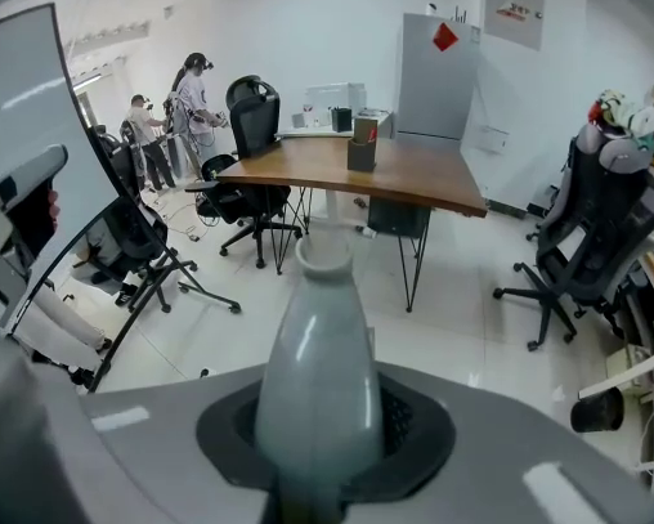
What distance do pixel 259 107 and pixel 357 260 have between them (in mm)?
1091

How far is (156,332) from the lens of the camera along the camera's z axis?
40.35 inches

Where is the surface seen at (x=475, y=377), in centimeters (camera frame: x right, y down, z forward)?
(74.9, 59.2, 75.0)

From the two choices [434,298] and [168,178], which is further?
[168,178]

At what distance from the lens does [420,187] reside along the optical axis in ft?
1.70

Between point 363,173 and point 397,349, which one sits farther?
point 397,349

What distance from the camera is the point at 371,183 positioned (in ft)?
1.79

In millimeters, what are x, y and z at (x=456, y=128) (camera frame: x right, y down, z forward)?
(956, -998, 1104)

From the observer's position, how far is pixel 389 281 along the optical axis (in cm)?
119.5

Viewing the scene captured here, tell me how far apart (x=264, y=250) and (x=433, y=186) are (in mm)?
1250

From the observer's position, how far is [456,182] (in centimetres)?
53.9

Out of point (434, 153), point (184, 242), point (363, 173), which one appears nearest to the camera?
point (363, 173)

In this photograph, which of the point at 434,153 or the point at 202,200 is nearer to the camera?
the point at 434,153

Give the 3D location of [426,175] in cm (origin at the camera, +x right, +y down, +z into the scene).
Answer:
(33.1, -28.7, 57.0)

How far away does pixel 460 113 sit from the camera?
102.0 centimetres

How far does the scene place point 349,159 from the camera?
598 millimetres

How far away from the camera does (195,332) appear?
1.03 m

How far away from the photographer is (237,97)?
0.71 m

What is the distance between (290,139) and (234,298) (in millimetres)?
1030

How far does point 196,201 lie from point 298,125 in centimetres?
84.5

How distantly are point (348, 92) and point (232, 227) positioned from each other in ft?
4.79

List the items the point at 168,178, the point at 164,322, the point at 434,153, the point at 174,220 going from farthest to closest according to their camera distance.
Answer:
1. the point at 168,178
2. the point at 174,220
3. the point at 164,322
4. the point at 434,153

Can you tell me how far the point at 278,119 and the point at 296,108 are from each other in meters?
1.12
